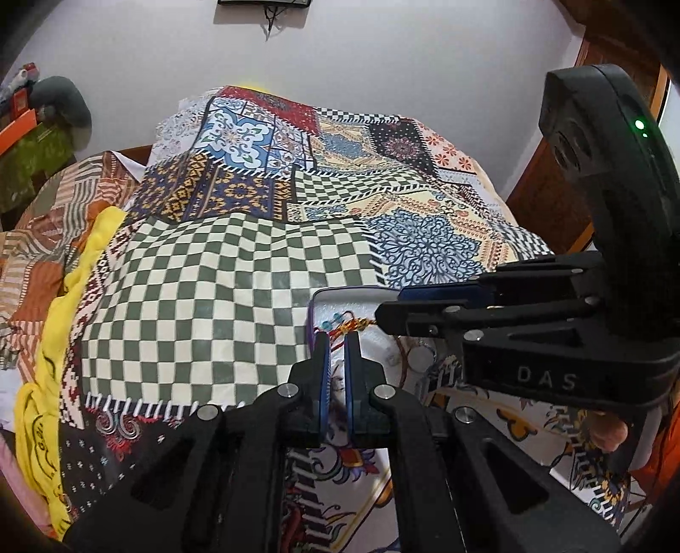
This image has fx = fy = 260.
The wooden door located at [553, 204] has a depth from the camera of 1405 millimeters.
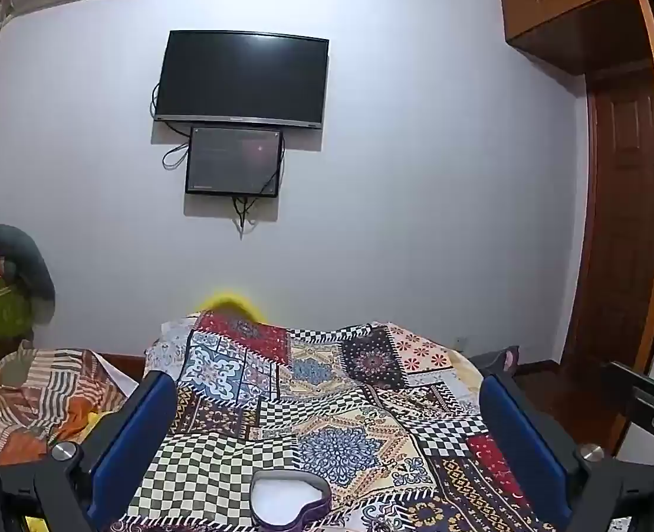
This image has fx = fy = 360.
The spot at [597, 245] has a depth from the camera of 1768 millimeters.
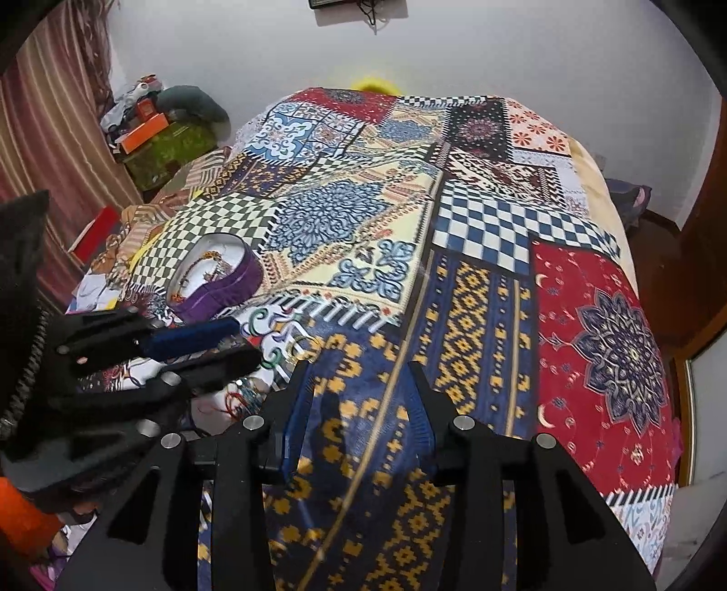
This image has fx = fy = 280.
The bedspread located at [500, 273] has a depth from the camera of 195 millimeters.
